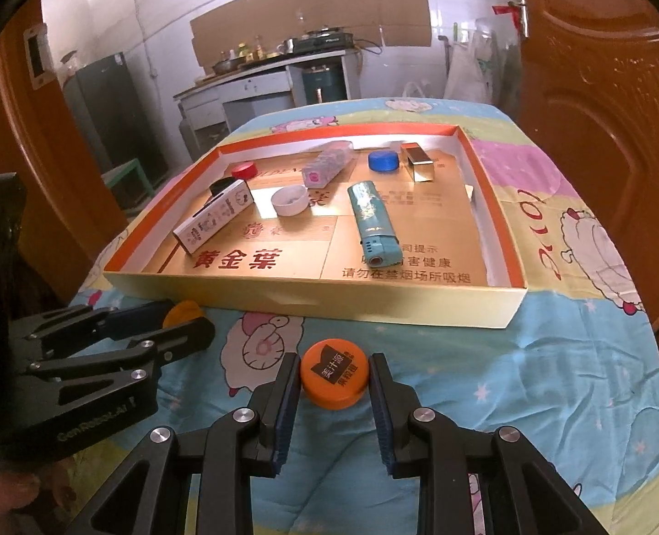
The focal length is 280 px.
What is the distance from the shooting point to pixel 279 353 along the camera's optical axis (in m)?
0.14

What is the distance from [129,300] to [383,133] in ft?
0.98

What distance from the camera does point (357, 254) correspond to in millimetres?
183

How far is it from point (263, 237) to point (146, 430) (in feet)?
0.53

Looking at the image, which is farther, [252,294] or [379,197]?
[379,197]

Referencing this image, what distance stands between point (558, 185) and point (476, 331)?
0.22 m

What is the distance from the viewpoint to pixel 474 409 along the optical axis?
10.3 centimetres

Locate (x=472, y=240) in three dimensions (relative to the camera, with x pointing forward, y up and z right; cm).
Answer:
(17.2, 1.9, 9.6)

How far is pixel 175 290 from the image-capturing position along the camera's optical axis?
6.64 inches

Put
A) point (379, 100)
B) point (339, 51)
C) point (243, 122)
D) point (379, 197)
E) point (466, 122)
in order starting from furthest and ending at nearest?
point (243, 122), point (339, 51), point (379, 100), point (466, 122), point (379, 197)

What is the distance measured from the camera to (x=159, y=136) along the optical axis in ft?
7.33

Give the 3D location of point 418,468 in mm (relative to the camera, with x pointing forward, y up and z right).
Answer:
(61, -56, 25)

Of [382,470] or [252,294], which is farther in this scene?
[252,294]

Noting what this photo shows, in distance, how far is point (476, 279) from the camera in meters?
0.15

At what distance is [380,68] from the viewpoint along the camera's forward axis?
1.54 meters

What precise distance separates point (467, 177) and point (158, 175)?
2907 millimetres

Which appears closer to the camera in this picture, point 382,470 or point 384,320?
point 382,470

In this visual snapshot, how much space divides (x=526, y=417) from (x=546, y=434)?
0.59 inches

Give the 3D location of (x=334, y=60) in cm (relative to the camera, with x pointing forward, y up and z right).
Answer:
(130.0, 119.3, 2.1)

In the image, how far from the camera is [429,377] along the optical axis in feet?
0.39

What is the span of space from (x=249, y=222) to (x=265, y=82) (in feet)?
5.23

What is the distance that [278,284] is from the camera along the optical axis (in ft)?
0.45

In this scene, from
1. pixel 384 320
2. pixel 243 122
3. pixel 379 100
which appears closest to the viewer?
pixel 384 320
